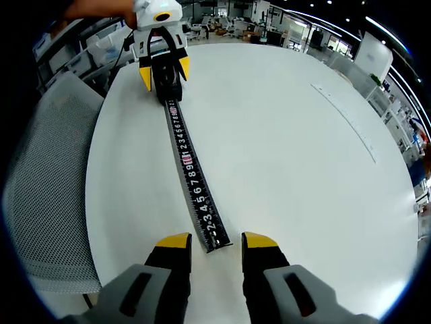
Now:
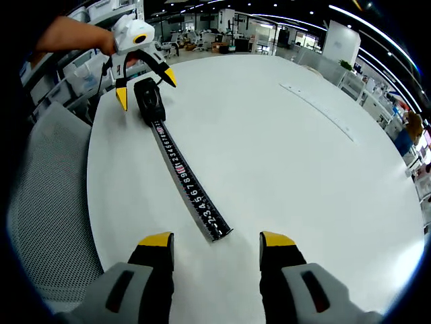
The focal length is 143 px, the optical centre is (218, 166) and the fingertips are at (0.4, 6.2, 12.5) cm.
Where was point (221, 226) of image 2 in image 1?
[220, 235]
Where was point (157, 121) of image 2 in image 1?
[171, 101]
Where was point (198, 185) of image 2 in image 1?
[203, 182]
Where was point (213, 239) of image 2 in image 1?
[208, 250]
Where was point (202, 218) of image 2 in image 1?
[201, 223]
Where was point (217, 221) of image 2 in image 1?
[217, 229]
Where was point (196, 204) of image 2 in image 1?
[197, 204]
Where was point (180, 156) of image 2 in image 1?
[190, 144]
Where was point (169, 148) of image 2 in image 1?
[179, 132]
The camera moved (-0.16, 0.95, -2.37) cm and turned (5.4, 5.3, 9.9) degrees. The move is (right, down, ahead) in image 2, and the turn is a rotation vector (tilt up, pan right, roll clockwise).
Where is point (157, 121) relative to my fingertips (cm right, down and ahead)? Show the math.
Match in image 1: (171, 101)
Lens distortion: too large to triangulate
Estimated depth ≈ 24.7 cm
Right of the camera ≈ -11.7 cm
Down from the camera ≈ -8.6 cm
Offset = (right, down, depth) - fingertips = (-11.7, -8.6, 24.7) - (0.4, 6.2, 12.5) = (-12.1, -14.8, 12.2) cm
Between the fingers? no
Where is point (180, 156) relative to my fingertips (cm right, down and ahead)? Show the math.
Match in image 1: (190, 144)
Lens distortion: small
Without the rotation = (190, 144) rotated by (-5.4, -5.3, -9.9) degrees = (174, 164)
Shift in y = 164 - 156 = 8 px, too small to triangulate
Estimated depth ≈ 19.8 cm
Right of the camera = (x - centre x) × depth / focal length = (180 - 218) × 19.8 / 143 = -5.3 cm
Down from the camera = (y - centre y) × depth / focal length = (156 - 166) × 19.8 / 143 = -1.4 cm
Offset = (right, down, depth) - fingertips = (-5.3, -1.4, 19.8) - (0.4, 6.2, 12.5) = (-5.7, -7.6, 7.3) cm
Between the fingers? no
